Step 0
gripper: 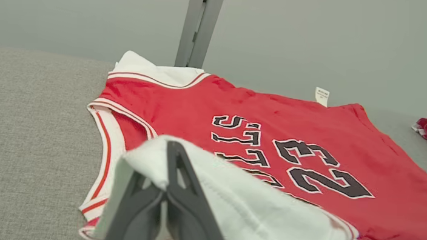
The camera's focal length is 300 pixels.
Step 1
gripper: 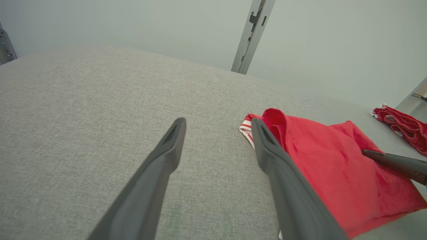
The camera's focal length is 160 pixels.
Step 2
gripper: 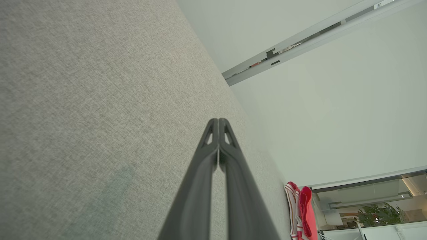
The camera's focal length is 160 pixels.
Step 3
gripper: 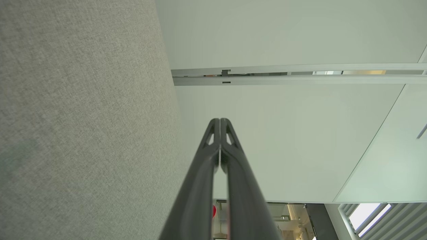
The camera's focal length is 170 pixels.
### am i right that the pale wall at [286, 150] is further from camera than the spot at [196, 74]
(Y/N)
Y

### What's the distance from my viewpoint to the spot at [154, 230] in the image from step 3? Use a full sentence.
Measured from the camera, the spot at [154, 230] in the image from step 3 is 0.284 meters away.

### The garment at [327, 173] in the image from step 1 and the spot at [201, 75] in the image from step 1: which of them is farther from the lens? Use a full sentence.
Between the garment at [327, 173] in the image from step 1 and the spot at [201, 75] in the image from step 1, the greater distance from the camera belongs to the spot at [201, 75] in the image from step 1.

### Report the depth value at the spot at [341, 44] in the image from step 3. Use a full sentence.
Along the camera's viewing axis, the spot at [341, 44] in the image from step 3 is 0.580 meters out.

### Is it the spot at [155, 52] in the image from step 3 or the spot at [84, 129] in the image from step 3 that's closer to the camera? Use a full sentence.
From the camera's viewpoint, the closer of the spot at [155, 52] in the image from step 3 and the spot at [84, 129] in the image from step 3 is the spot at [84, 129] in the image from step 3.

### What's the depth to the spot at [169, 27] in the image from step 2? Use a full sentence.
The z-distance from the camera to the spot at [169, 27] in the image from step 2 is 0.272 meters.

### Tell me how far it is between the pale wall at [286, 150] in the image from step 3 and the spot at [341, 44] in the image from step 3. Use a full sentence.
The actual distance between the pale wall at [286, 150] in the image from step 3 and the spot at [341, 44] in the image from step 3 is close to 0.528 meters.

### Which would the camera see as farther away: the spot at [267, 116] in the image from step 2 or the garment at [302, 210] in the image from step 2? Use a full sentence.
In terms of distance to the camera, between the spot at [267, 116] in the image from step 2 and the garment at [302, 210] in the image from step 2 the larger belongs to the spot at [267, 116] in the image from step 2.

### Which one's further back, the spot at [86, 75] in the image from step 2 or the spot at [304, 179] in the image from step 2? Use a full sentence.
Of the spot at [86, 75] in the image from step 2 and the spot at [304, 179] in the image from step 2, the camera is farther from the spot at [304, 179] in the image from step 2.

